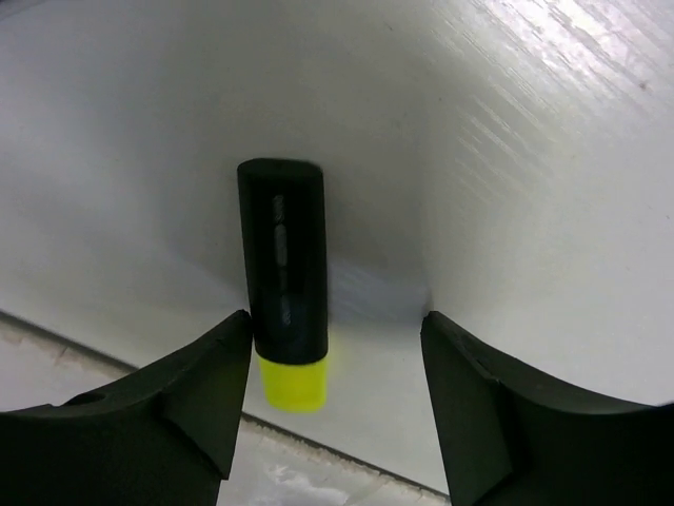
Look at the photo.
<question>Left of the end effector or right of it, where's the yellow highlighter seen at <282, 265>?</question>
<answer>Left.</answer>
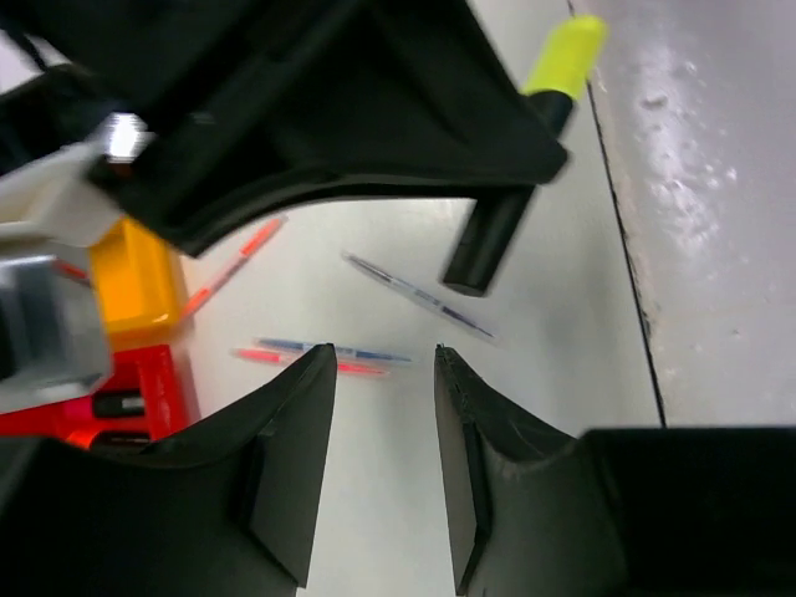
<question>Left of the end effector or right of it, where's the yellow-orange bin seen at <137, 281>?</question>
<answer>Left.</answer>
